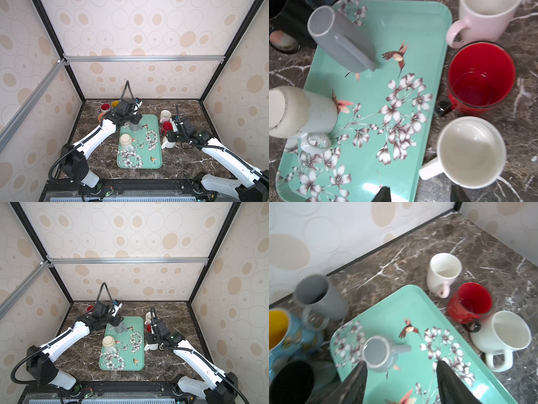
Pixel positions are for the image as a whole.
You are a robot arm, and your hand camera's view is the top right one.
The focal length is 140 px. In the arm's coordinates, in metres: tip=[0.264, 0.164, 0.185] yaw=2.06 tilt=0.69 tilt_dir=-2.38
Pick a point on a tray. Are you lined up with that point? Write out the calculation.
Tray: at (411, 29)
Going straight down, the gripper lands at: (436, 168)
Error right in the image ≈ -0.060 m
Error up in the image ≈ 0.260 m
Image right, in the arm's axes = (cos(yaw), sin(yaw)) = (cos(2.06), sin(2.06)) = (-0.470, 0.883)
Image up, in the arm's axes = (-sin(yaw), cos(yaw)) = (-0.883, -0.470)
Move = error right × image right + error up × image up = -0.060 × (-0.470, 0.883) + 0.260 × (-0.883, -0.470) = (-0.201, -0.175) m
New position = tip + move = (0.264, 0.164) + (-0.201, -0.175) = (0.063, -0.011) m
Distance to move = √((-0.201)² + (-0.175)²) = 0.267 m
Lined up (within 0.02 m)? 0.267 ≥ 0.02, so no
